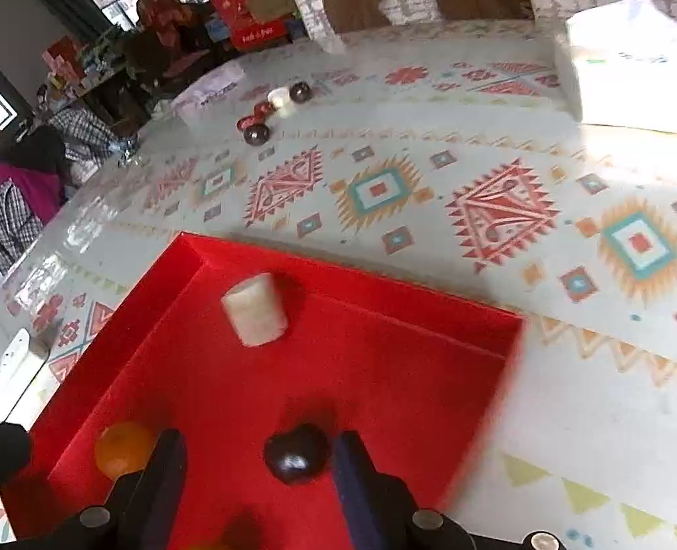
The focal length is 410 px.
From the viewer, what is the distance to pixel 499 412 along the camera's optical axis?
158 millimetres

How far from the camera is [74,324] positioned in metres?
0.318

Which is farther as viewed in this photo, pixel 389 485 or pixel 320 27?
pixel 320 27

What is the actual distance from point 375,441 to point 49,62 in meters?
4.519

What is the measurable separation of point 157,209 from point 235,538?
0.346m

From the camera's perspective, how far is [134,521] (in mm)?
64

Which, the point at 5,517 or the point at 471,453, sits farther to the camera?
the point at 5,517

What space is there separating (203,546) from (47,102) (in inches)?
191.18

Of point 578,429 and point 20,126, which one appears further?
point 20,126

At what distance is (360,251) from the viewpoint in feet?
0.820

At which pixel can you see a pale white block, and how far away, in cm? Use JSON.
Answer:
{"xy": [257, 308], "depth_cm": 19.7}

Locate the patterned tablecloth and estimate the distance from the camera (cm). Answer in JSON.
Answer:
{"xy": [463, 141], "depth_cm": 29.4}

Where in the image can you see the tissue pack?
(636, 74)

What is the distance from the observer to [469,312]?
0.163 m

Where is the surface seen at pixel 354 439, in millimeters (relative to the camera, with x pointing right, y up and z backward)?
(5, -44, -105)

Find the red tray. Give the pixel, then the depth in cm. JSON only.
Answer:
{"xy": [329, 286], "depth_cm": 21.5}

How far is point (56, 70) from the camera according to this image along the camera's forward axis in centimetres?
297.8

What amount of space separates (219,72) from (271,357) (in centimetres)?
72.9

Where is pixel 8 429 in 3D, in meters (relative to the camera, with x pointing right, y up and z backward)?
(-0.101, -0.045, -0.088)

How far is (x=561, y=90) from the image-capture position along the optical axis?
0.305 meters

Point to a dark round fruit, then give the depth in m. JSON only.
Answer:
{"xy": [296, 451], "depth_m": 0.150}

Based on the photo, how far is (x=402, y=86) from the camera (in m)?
0.394
